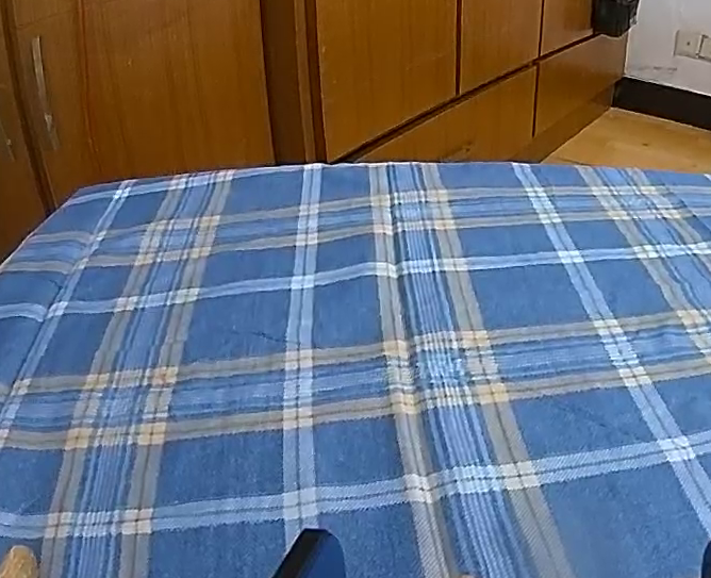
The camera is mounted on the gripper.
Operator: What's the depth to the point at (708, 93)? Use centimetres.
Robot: 195.9
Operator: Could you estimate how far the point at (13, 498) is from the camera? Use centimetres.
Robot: 25.1
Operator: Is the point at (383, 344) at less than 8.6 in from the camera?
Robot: Nope.
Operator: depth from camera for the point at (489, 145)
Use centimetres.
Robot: 143.1
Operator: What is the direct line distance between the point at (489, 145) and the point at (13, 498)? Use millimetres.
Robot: 1326
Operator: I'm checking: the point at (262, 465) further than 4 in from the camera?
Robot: Yep.
